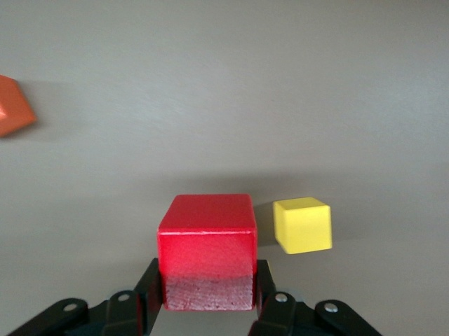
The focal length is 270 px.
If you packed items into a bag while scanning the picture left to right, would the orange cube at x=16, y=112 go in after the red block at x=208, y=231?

no

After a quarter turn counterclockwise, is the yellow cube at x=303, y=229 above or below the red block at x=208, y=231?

above

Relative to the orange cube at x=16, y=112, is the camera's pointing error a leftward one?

no

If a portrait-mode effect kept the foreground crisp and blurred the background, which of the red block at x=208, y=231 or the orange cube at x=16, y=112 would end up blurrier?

the orange cube

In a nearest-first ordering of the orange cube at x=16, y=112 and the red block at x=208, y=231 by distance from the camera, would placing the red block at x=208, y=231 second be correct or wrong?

wrong

